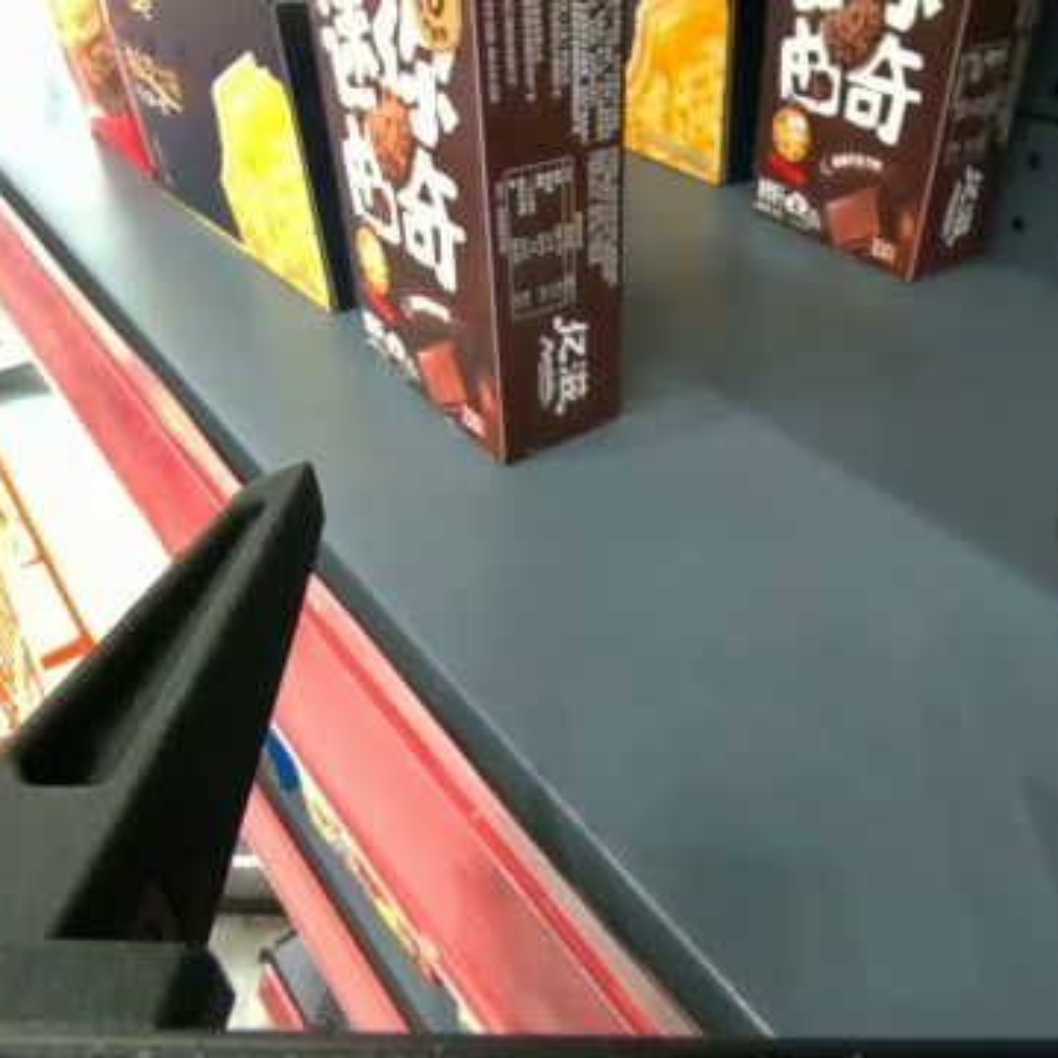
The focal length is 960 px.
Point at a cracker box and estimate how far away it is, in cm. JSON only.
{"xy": [889, 72], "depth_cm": 37.6}
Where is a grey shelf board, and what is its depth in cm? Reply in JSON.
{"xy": [727, 618], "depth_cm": 25.7}
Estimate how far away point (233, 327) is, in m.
0.366
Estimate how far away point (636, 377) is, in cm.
34.2
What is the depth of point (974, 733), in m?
0.229
